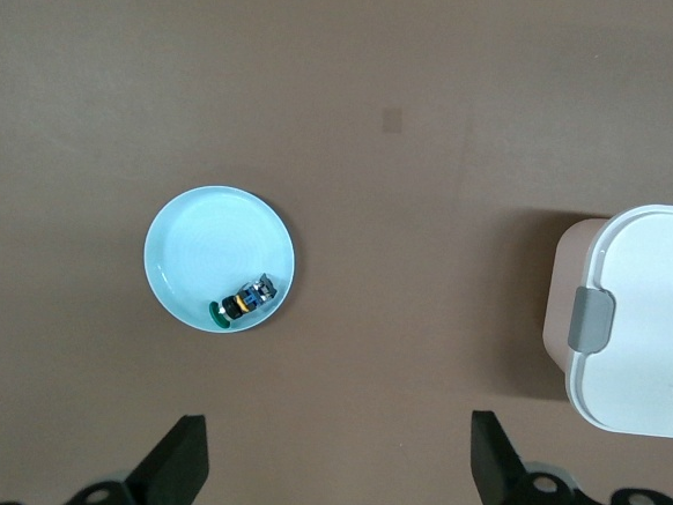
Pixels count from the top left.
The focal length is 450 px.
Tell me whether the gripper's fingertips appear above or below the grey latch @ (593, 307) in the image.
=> below
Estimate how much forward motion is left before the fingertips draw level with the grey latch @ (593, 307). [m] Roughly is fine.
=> 0.27 m
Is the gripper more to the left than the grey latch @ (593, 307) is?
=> yes
